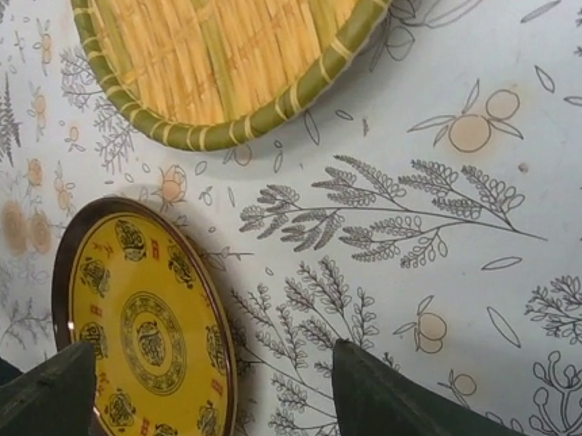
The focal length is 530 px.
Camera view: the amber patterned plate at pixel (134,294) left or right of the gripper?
left
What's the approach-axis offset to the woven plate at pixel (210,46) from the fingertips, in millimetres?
116 mm
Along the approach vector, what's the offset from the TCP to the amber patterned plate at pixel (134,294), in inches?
3.7 in
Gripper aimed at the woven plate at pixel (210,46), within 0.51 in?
nope
